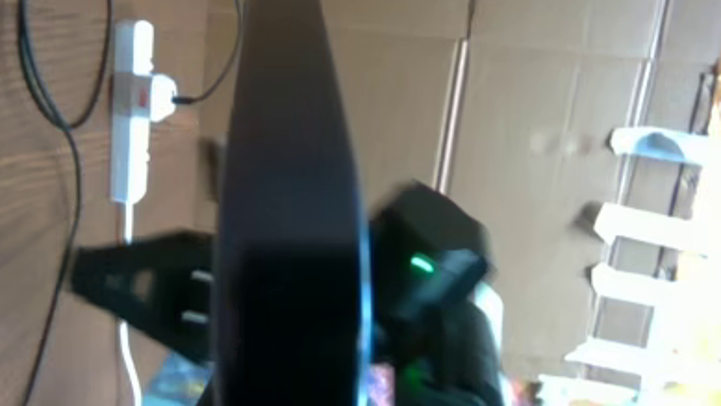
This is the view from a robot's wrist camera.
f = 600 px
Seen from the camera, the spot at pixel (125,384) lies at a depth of 798 millimetres.
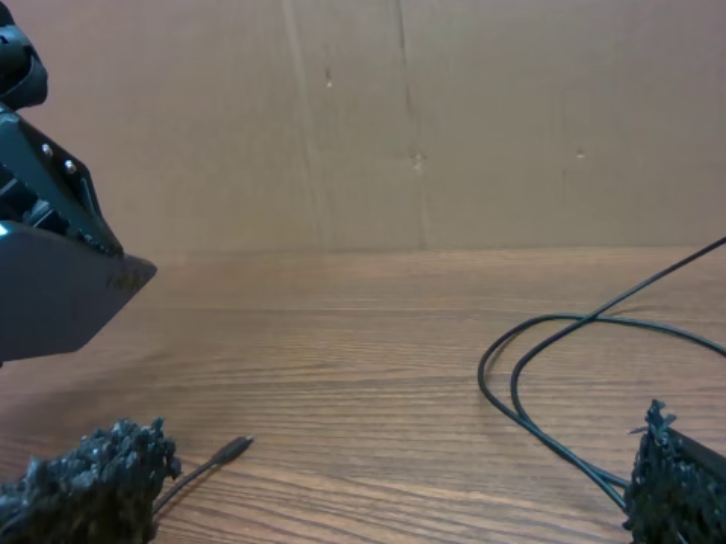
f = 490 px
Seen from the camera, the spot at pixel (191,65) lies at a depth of 663 millimetres.
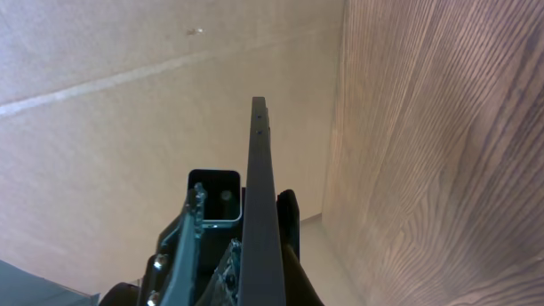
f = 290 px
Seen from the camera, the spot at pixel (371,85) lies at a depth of 443 millimetres.
